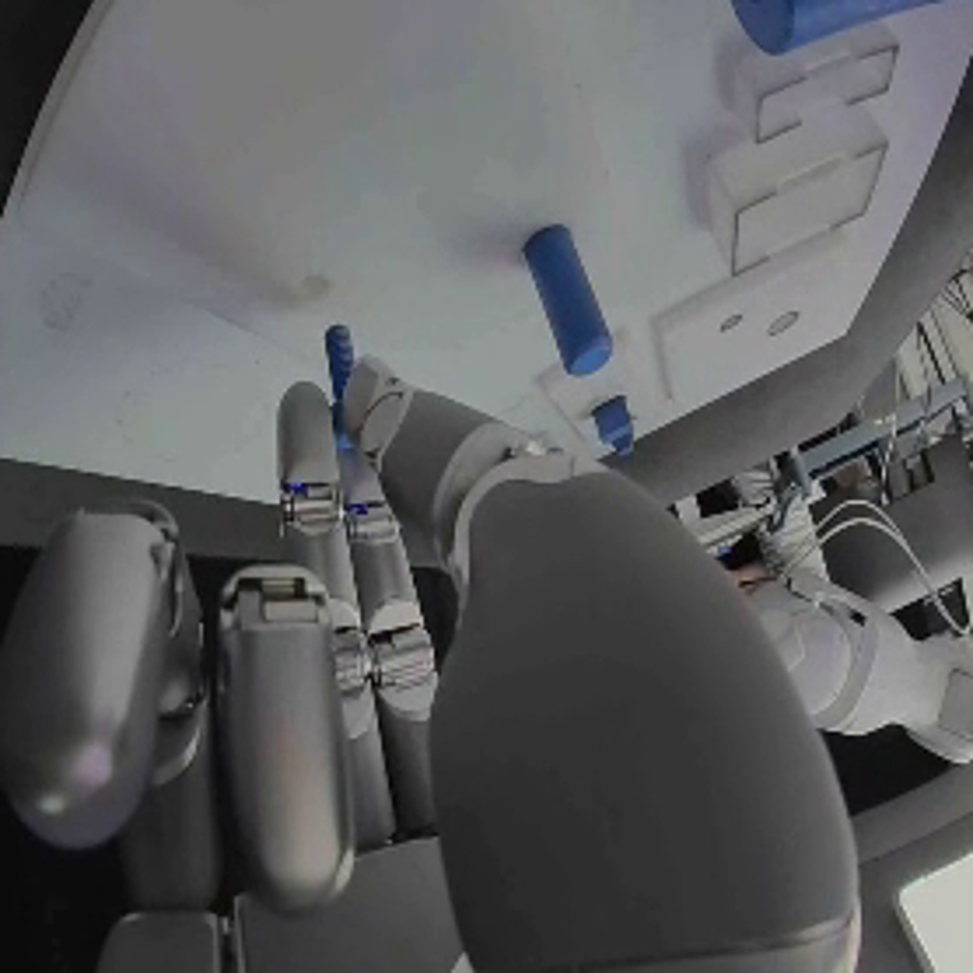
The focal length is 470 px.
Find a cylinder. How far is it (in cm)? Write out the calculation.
Pixel: (572, 306)
Edges: (545, 233), (594, 372)
Apparent span = √((594 − 545)² + (372 − 233)²) = 147 px
Physical span ≈ 4.0 cm
Depth = focal length × physical span ÷ apparent span = 470 × 4.0 ÷ 147 = 12.8 cm
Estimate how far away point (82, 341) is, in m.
0.11
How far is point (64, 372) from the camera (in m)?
0.12
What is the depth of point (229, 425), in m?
0.18
